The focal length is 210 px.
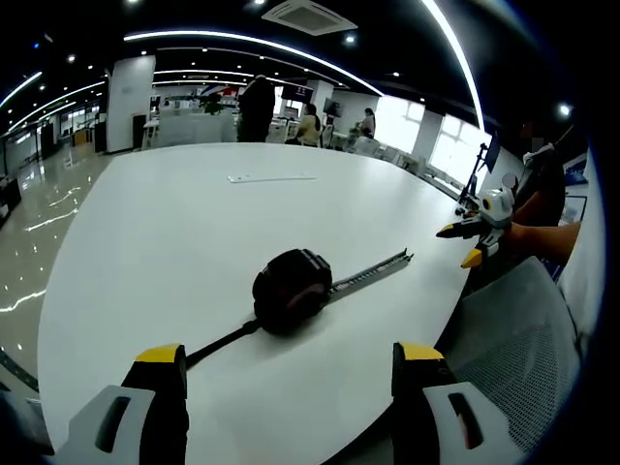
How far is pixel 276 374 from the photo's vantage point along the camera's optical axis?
0.18m

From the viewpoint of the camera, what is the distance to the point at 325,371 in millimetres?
190

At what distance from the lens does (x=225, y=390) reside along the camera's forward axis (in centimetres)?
15.0

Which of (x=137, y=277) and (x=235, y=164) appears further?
(x=235, y=164)

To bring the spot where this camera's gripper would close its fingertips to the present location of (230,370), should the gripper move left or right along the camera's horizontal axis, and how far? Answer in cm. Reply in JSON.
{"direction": "left", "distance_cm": 7.3}

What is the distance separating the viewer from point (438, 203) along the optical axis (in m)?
0.98

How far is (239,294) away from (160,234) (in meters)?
0.19

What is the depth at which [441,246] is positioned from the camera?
0.51m

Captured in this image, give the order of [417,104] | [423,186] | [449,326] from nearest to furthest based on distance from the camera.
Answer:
[449,326] < [423,186] < [417,104]

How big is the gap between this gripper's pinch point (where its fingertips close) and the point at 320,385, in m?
0.11

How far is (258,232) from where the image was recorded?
36.4 centimetres

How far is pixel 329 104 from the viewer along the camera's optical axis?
4.42 metres

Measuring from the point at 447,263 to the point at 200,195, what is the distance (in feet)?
2.11

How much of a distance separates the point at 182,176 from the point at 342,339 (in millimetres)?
570

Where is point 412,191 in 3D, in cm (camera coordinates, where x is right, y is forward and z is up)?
(62.4, 99.1, 29.5)

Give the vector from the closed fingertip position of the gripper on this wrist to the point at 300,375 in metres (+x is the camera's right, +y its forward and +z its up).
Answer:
(-0.002, 0.066, -0.076)

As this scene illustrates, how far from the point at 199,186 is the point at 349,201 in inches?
16.73

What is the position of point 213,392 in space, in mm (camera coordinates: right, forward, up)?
(-81, 145, -140)

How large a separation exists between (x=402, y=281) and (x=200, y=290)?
1.094ft

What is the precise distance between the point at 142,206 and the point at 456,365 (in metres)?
0.63

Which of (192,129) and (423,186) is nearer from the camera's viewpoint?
(192,129)

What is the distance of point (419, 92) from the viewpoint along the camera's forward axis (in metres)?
3.67

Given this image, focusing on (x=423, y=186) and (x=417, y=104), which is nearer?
(x=423, y=186)

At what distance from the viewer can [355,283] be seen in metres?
0.30

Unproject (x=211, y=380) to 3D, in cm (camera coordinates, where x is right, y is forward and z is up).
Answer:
(-8.5, 15.5, -13.2)

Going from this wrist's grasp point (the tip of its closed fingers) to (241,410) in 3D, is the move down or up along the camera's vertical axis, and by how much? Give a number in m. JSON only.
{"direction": "down", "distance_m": 0.094}

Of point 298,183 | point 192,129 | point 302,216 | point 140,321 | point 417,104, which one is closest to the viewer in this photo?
point 140,321
